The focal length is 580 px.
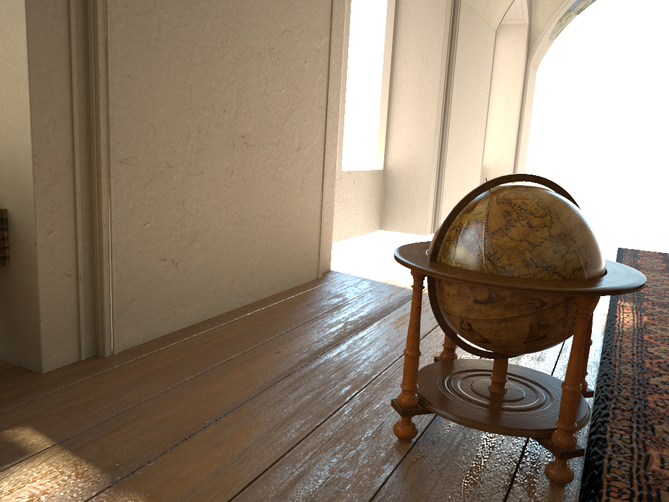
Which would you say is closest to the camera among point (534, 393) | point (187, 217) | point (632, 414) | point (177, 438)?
point (177, 438)

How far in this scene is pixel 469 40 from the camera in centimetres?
1105

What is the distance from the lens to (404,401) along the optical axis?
3.04 metres

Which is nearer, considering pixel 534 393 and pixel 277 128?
pixel 534 393

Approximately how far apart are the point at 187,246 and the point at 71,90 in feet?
4.83

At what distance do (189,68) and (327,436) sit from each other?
2.91 m

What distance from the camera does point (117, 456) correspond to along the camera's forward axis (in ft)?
9.18

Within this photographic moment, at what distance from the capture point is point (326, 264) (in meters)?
7.13

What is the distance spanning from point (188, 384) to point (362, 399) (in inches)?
43.2

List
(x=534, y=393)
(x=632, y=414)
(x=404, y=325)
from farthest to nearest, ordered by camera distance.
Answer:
(x=404, y=325) > (x=632, y=414) > (x=534, y=393)

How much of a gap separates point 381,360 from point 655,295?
424cm

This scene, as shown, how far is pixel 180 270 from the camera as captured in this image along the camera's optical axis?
4.61m

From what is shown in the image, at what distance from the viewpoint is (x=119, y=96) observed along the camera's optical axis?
3828 mm

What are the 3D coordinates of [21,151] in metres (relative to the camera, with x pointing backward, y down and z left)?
(-3.46, -0.66, 1.87)

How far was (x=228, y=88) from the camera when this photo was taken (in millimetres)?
4819

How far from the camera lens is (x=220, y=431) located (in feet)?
10.2

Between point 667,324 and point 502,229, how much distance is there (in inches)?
149

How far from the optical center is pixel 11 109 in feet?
11.3

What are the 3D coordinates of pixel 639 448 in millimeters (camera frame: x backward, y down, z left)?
(-3117, 1001, -1640)

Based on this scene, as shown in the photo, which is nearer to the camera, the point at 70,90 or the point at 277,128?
the point at 70,90

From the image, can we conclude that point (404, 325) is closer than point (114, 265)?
No

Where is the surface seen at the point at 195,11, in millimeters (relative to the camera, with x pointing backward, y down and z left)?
(-4344, -1882, 1046)

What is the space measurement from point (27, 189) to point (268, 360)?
1901mm
